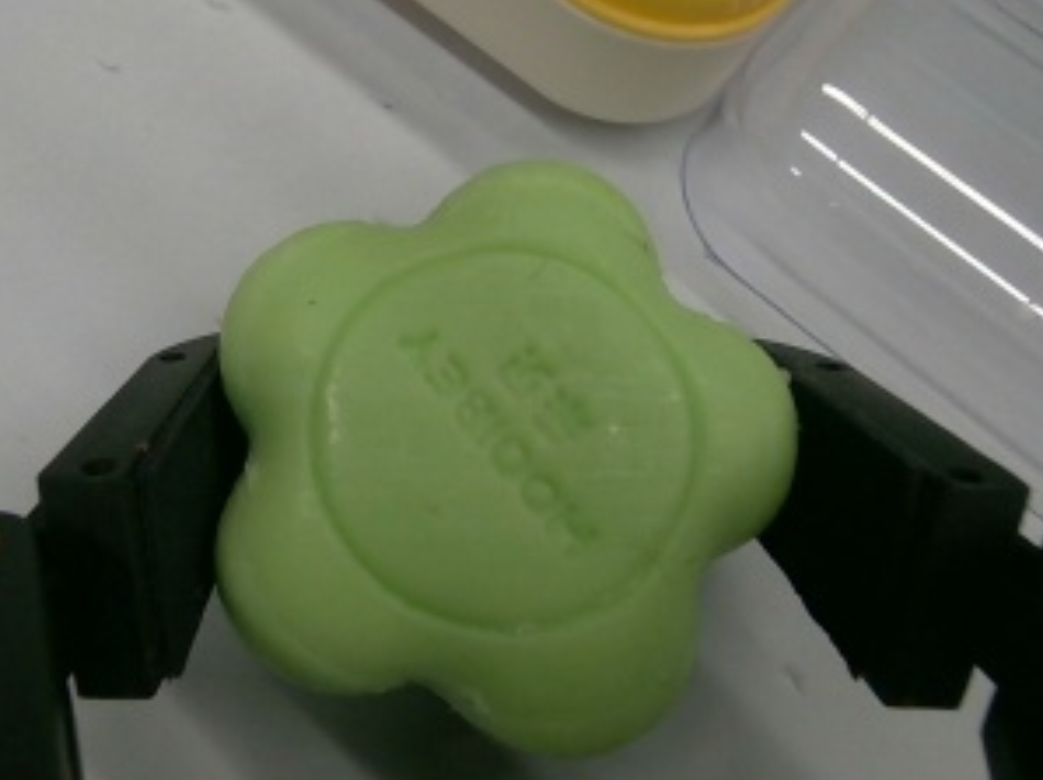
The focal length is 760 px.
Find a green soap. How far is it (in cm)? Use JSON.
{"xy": [519, 424], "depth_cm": 6.8}
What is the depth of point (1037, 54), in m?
0.153
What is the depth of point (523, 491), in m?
0.067
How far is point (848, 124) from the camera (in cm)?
14.1
